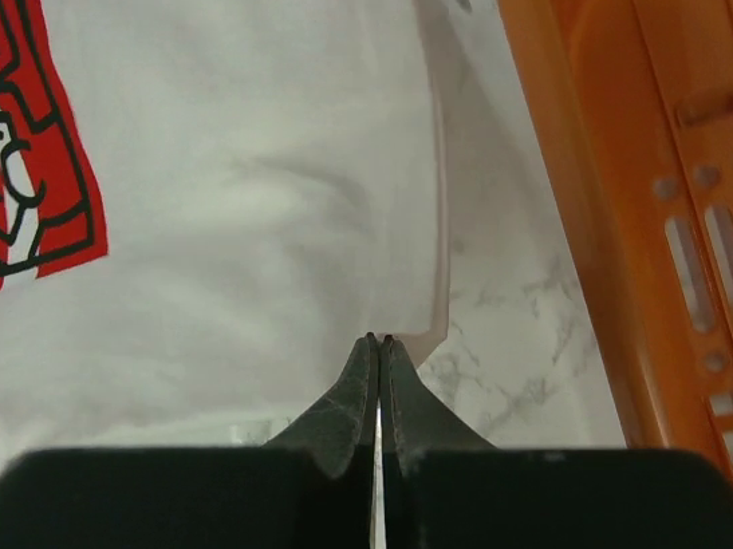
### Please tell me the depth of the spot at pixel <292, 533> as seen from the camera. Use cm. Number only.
3.5

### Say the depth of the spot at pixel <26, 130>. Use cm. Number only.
33.3

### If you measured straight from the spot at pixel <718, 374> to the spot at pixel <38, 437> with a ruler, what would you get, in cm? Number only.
41.0

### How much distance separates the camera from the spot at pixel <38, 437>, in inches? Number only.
14.3

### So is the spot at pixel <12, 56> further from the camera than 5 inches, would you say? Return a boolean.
True

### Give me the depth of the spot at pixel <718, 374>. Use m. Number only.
0.218

